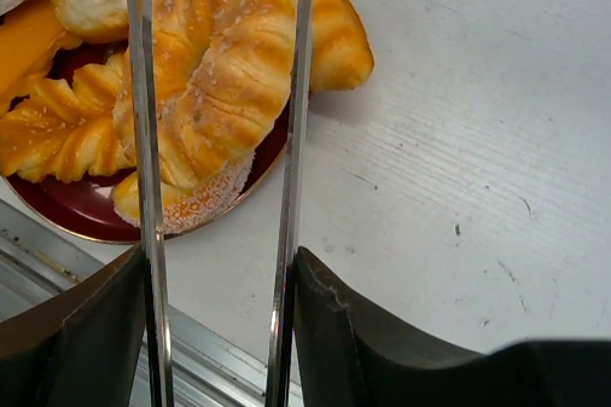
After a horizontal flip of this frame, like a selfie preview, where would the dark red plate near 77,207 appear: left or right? Right.
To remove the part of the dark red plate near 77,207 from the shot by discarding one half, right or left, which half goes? Left.
